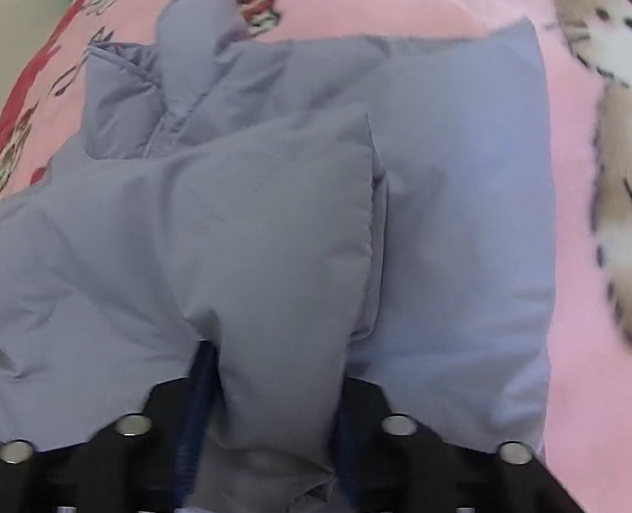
(1) Give the 3D distance separating the spot at pixel 140,70 and the spot at pixel 552,216.
Solution: The spot at pixel 552,216 lies at a distance from the spot at pixel 140,70 of about 30.4 cm.
(2) I need to know which of the spot at pixel 552,216 and the spot at pixel 87,10 is farther from the camera.
Solution: Comparing how far the spot at pixel 552,216 and the spot at pixel 87,10 are from the camera, the farther is the spot at pixel 87,10.
(3) Which is closer to the camera if you compare the spot at pixel 557,289 and the spot at pixel 286,248?
Solution: For the spot at pixel 557,289 versus the spot at pixel 286,248, closer to the camera is the spot at pixel 286,248.
(4) Estimate the distance from the camera to the spot at pixel 538,428.
Solution: The z-distance from the camera to the spot at pixel 538,428 is 10.4 cm.
(5) Camera-to-spot at pixel 528,433 range?
Solution: In camera coordinates, the spot at pixel 528,433 has a depth of 10.4 cm.
(6) What is the depth value of the spot at pixel 140,70?
Solution: Judging by eye, the spot at pixel 140,70 is 27.4 cm from the camera.
